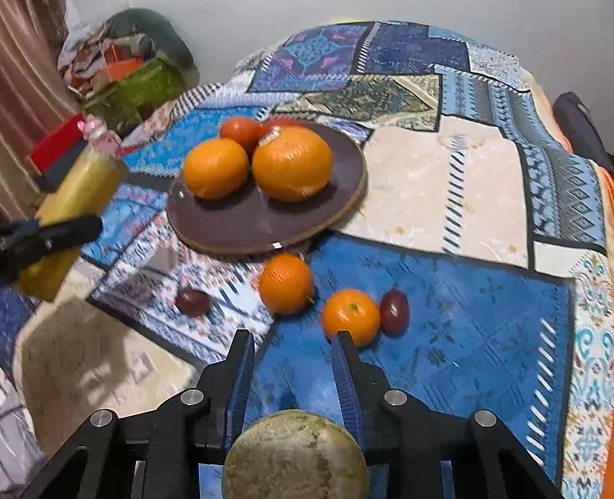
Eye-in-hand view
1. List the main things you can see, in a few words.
Round fruits, dark plate, patterned cloth, black gripper
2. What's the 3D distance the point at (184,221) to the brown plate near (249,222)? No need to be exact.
62 mm
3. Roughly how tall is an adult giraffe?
An adult giraffe is usually about 4.5 to 5.5 metres tall.
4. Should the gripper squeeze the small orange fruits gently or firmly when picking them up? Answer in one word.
Gently
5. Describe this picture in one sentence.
A black gripper reaches over a patchwork-patterned cloth with a dark plate of fruit and several smaller fruits lying around it.
